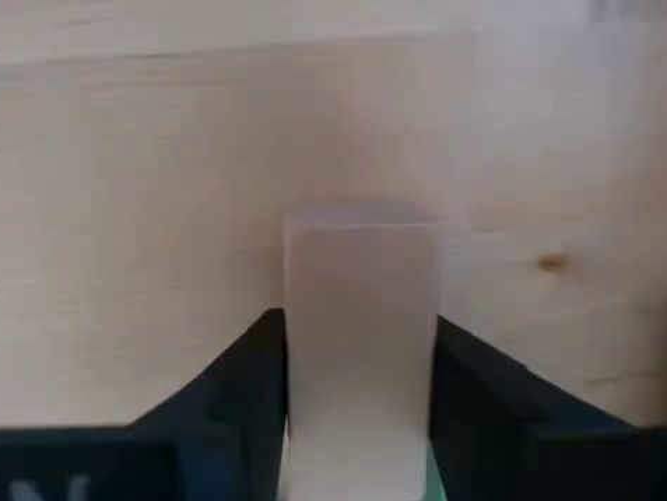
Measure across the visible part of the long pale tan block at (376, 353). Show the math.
Physical size ~ 2.7 cm
Edges: (290, 353), (431, 353)
Size in the image = 431 - 290 = 141 px
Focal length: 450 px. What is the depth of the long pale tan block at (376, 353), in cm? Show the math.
Distance from the camera = focal length * physical size / size in the image = 450 * 2.7 / 141 = 8.6 cm
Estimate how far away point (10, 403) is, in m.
0.11
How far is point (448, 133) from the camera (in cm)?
10.6
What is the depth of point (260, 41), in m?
0.10
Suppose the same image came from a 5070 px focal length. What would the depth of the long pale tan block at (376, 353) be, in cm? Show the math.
Distance from the camera = focal length * physical size / size in the image = 5070 * 2.7 / 141 = 97.1 cm
